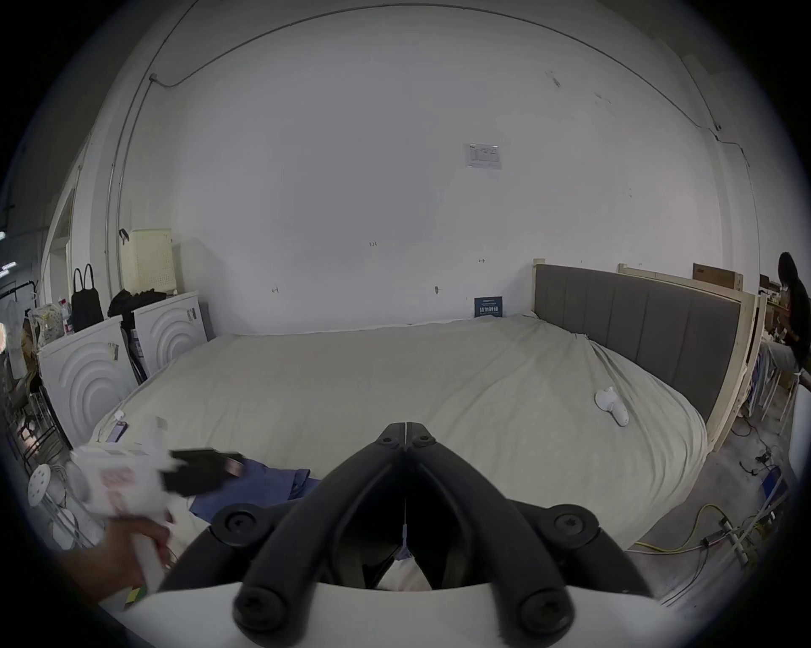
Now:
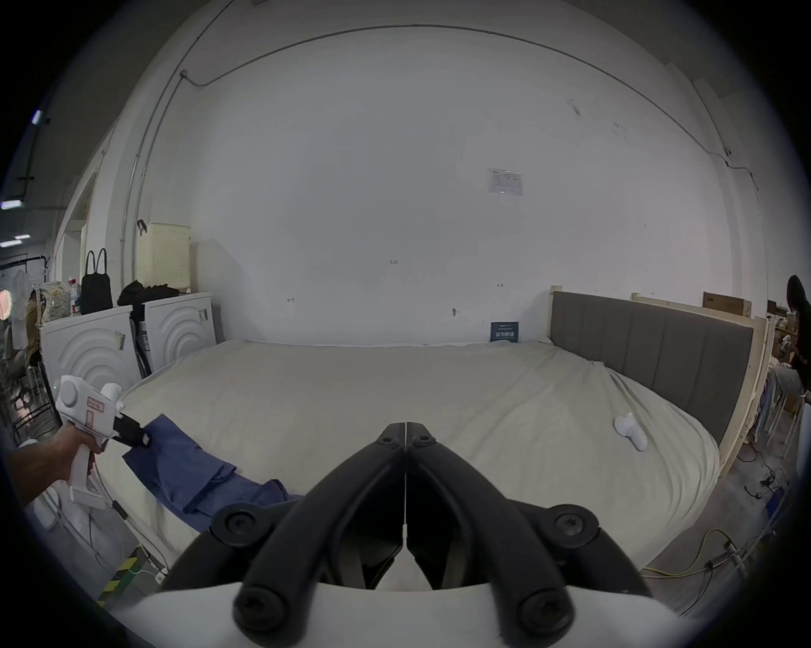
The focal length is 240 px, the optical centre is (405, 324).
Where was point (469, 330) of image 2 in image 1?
[453, 307]
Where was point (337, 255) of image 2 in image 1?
[317, 242]
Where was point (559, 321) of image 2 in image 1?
[542, 294]
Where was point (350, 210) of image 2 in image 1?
[326, 196]
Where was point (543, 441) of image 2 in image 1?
[521, 417]
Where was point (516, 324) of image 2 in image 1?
[500, 299]
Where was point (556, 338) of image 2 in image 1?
[540, 311]
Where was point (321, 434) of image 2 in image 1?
[306, 420]
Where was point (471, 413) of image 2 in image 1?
[449, 391]
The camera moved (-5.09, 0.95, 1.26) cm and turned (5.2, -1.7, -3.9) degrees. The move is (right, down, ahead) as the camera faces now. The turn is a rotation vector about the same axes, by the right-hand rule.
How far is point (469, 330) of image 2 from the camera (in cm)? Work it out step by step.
Same point in image 1: (453, 307)
Lens distortion: small
Without the rotation = (453, 307) rotated by (-5.2, 1.7, 3.9) degrees = (461, 332)
Shift in x = 461 - 469 = -8 px, too small to triangulate
Depth ≈ 136.7 cm
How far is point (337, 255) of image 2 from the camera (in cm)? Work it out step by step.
Same point in image 1: (317, 242)
Lens distortion: too large to triangulate
Depth ≈ 131.7 cm
